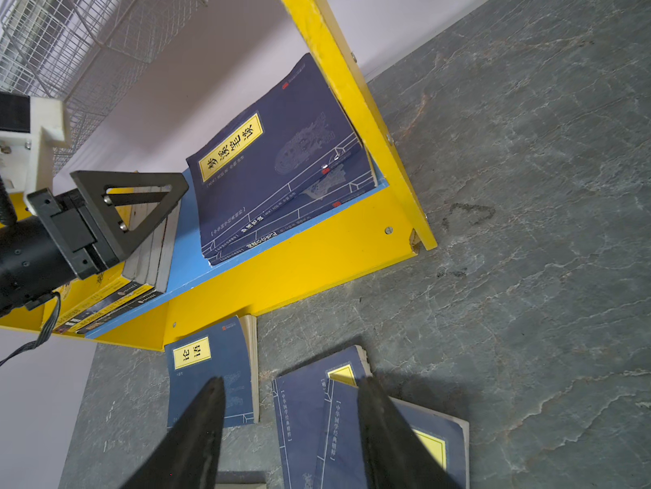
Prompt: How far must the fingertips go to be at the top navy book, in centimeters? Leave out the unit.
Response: 21.2

